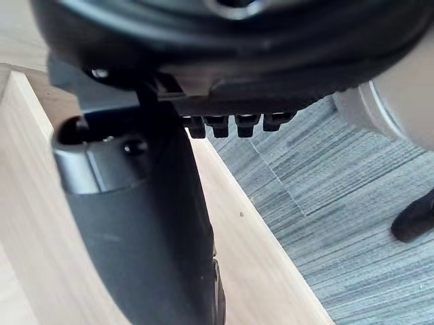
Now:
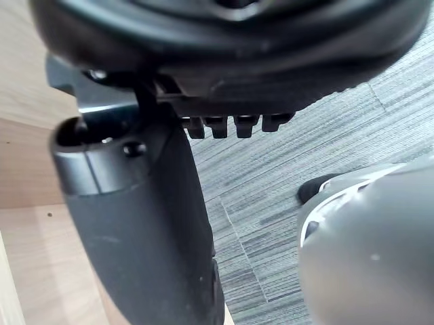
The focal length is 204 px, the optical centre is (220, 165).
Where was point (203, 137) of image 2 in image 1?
on the gripper
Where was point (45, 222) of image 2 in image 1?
hidden
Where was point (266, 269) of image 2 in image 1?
[300, 186]
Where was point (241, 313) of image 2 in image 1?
[283, 231]
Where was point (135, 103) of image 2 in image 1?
on the gripper
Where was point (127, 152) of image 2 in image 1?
on the gripper
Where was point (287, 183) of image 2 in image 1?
hidden
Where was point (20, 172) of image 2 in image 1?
hidden
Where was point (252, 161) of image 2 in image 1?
hidden
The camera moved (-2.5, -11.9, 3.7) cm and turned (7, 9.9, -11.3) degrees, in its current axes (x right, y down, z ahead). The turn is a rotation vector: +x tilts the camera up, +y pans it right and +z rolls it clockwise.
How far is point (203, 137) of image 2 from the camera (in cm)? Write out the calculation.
Same point in image 1: it moves with the camera, so can't triangulate
Depth ≈ 12.8 cm
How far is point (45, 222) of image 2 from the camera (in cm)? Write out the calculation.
Same point in image 1: hidden, so can't triangulate
Depth ≈ 57.0 cm
